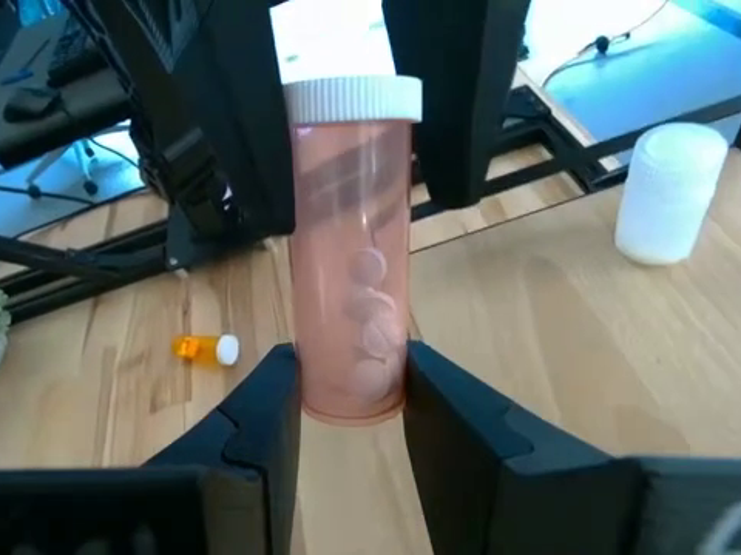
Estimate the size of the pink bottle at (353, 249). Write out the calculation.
True span: about 6.3 cm
Opposite edges: (353, 77), (353, 423)
Apparent span = 423 - 77 = 346 px
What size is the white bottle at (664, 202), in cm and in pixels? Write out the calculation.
True span: about 6.6 cm
Opposite edges: (646, 263), (689, 124)
Apparent span = sqrt((689 - 646)^2 + (263 - 124)^2) = 145 px
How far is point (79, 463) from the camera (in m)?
0.45
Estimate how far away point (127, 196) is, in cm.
70.7
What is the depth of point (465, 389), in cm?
8.1
